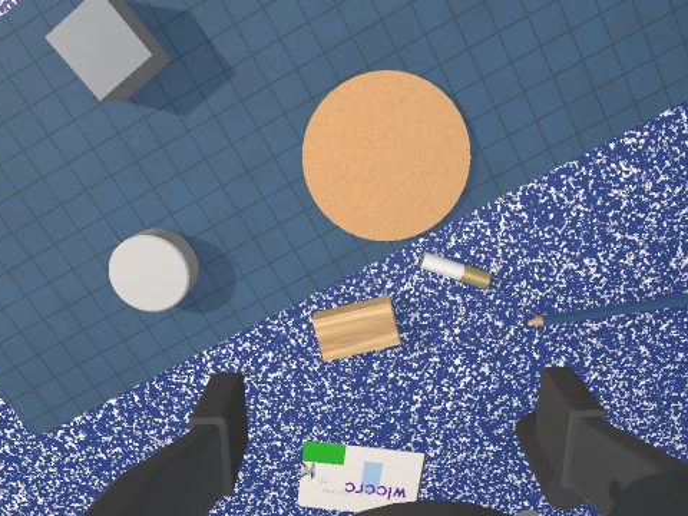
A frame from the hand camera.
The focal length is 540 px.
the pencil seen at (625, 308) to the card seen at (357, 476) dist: 21.4 centimeters.
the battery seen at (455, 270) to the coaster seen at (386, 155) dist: 8.2 centimeters.
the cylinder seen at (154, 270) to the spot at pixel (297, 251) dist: 8.5 centimeters.
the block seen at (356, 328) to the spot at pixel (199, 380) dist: 11.5 centimeters.
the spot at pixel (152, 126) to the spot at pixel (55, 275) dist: 11.6 centimeters.
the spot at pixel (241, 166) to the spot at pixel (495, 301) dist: 18.0 centimeters.
